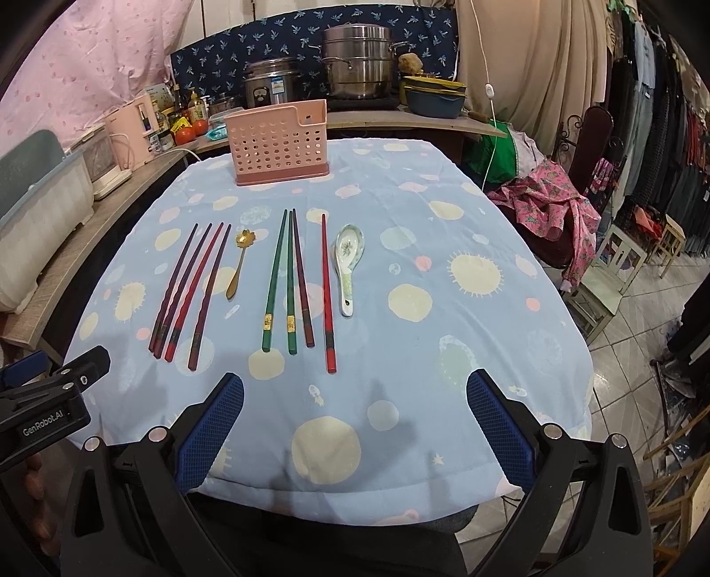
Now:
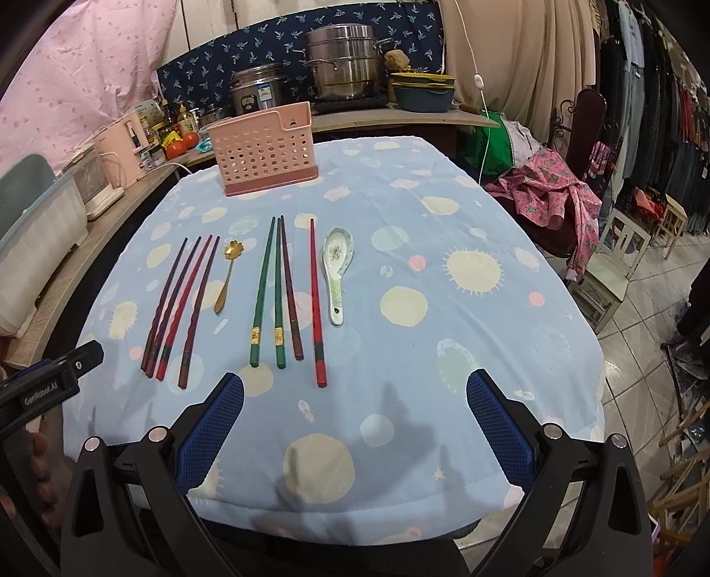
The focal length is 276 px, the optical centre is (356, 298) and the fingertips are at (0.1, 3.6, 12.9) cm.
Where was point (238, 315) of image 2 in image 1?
[249, 302]
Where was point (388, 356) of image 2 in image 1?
[394, 348]
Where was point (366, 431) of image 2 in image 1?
[373, 415]
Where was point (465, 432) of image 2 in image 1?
[462, 423]
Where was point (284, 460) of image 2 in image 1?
[293, 441]
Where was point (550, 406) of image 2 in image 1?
[542, 405]
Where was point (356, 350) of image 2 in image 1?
[365, 341]
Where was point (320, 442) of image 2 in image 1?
[328, 425]
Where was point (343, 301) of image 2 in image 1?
[353, 294]
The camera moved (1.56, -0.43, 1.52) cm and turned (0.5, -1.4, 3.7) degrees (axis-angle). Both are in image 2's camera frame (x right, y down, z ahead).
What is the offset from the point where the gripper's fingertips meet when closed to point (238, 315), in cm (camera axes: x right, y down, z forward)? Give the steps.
Match in image 1: (249, 302)
Lens distortion: too large to triangulate
Depth ~ 26.5 cm
Right of the camera ~ -12.2 cm
Down from the camera ~ 1.8 cm
Offset = (right, down, depth) - fingertips = (-12.2, 1.8, 26.5) - (0.1, 3.6, 12.9) = (-12.3, -1.8, 13.6) cm
Between the fingers? no
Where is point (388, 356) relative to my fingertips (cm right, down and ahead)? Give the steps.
Match in image 1: (394, 348)
Lens distortion: small
Corrected for the turn = (394, 348) rotated by (-0.5, 1.4, -3.7) degrees = (404, 348)
Parallax in x = 404 - 388 = 16 px
Pixels from centre = 404 - 356 = 48 px
Depth = (focal length * move right - pixels from centre * move ahead) / parallax = (276 * 1.56 - 48 * 1.52) / 16 = (430.56 - 72.96) / 16 = 357.6 / 16 = 22.4 cm
Right of the camera = (x - centre x) * depth / focal length = (388 - 356) * 22.4 / 276 = 2.6 cm
Down from the camera = (y - centre y) * depth / focal length = (356 - 298) * 22.4 / 276 = 4.7 cm
Offset = (right, down, depth) - fingertips = (2.6, 4.7, 22.4) - (0.1, 3.6, 12.9) = (2.5, 1.1, 9.5) cm
Between the fingers? no
